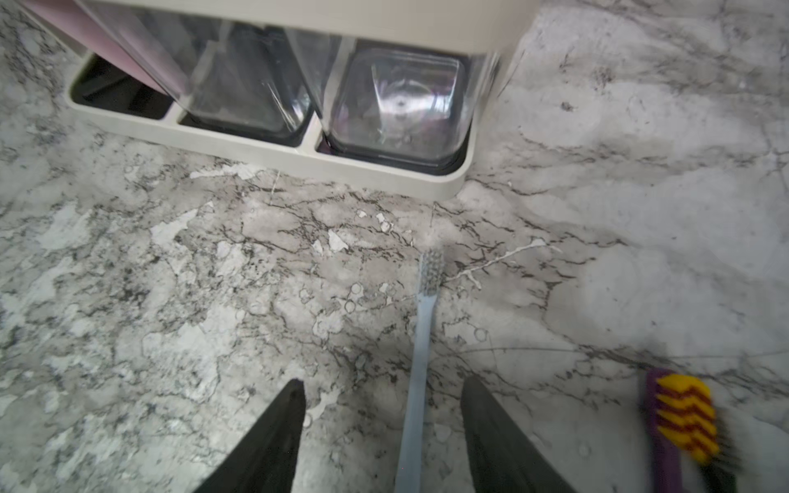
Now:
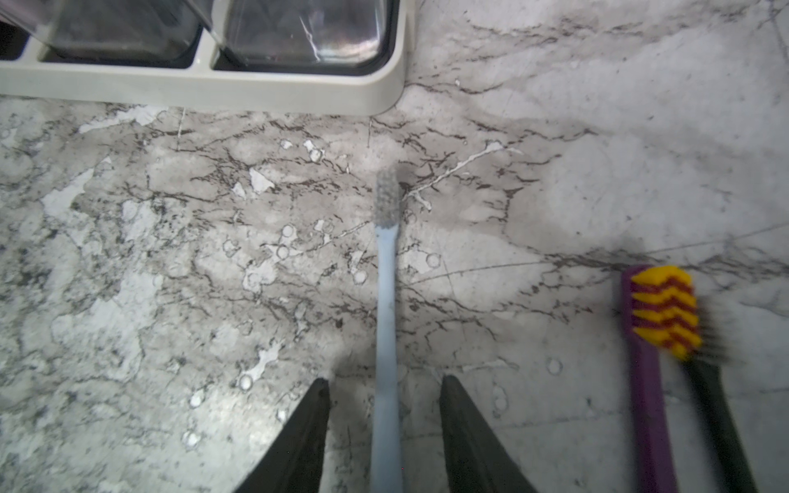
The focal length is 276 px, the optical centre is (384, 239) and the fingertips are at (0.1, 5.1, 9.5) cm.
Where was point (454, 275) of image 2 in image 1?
[498, 351]
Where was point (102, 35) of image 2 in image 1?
[231, 110]
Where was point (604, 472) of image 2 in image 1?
out of view
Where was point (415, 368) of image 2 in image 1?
[458, 431]
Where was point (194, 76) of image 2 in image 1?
[301, 154]
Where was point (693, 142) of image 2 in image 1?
[710, 264]
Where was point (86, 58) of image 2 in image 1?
[214, 126]
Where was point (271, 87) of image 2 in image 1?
[360, 171]
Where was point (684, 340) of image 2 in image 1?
[703, 446]
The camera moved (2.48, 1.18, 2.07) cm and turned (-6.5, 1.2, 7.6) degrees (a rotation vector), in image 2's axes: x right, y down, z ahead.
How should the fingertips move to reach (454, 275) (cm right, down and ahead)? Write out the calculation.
Match in image 1: (498, 351)
Lens distortion: small
Corrected for the turn = (498, 351) rotated by (6.5, -1.2, -7.6) degrees = (499, 301)
Parallax in x = 499 - 454 = 45 px
Pixels from centre = 499 - 384 = 115 px
Depth = (focal length * move right - pixels from centre * move ahead) / parallax = (276 * 2.48 - 115 * 2.07) / 45 = (684.48 - 238.05) / 45 = 446.43 / 45 = 9.9 cm
Right of the camera = (x - centre x) * depth / focal length = (454 - 384) * 9.9 / 276 = 2.5 cm
Down from the camera = (y - centre y) * depth / focal length = (275 - 239) * 9.9 / 276 = 1.3 cm
Offset = (right, down, depth) - fingertips = (2.5, 1.3, 9.9) - (0.1, 5.1, 9.5) = (2.4, -3.8, 0.4) cm
Between the fingers? no
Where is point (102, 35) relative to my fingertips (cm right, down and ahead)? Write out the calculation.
Match in image 1: (231, 110)
Lens distortion: small
Corrected for the turn = (231, 110) rotated by (6.5, -1.2, -7.6) degrees = (195, 92)
Parallax in x = 195 - 102 = 93 px
Pixels from centre = 195 - 384 = -189 px
Depth = (focal length * move right - pixels from centre * move ahead) / parallax = (276 * 2.48 - (-189) * 2.07) / 93 = (684.48 - (-391.23)) / 93 = 1075.71 / 93 = 11.6 cm
Right of the camera ≈ -11.9 cm
Down from the camera ≈ -8.1 cm
Offset = (right, down, depth) - fingertips = (-11.9, -8.1, 11.6) - (0.1, 5.1, 9.5) = (-12.0, -13.2, 2.1) cm
Between the fingers? no
